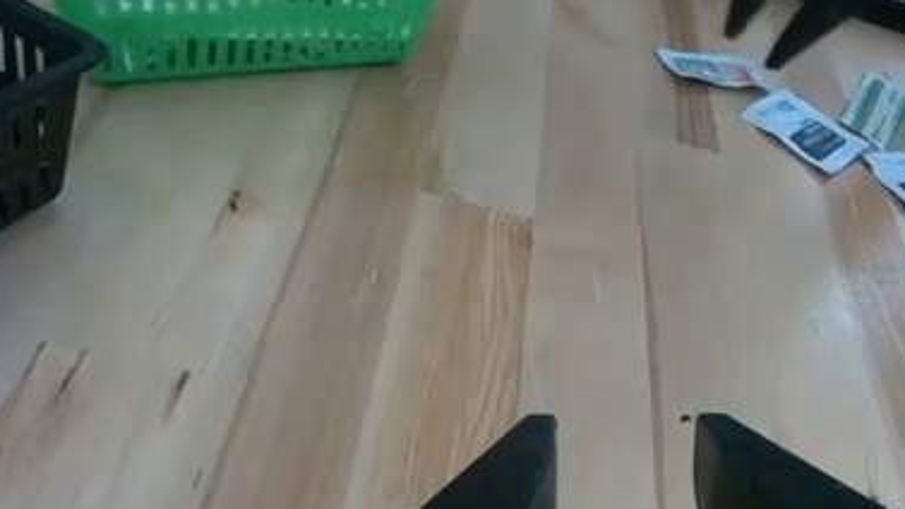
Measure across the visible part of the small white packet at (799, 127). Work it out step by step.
Real size ≈ 5.7 cm
Opposite edges: (762, 102), (851, 163)
Size in the image = √((851 − 762)² + (163 − 102)²) = 108 px
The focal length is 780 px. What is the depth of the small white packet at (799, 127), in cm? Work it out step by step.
Depth = focal length × real size / size in the image = 780 × 5.7 / 108 = 41.2 cm
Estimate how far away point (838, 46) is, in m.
0.504
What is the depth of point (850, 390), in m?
0.289
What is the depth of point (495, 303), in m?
0.266
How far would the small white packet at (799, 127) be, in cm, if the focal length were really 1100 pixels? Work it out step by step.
Depth = focal length × real size / size in the image = 1100 × 5.7 / 108 = 58.1 cm
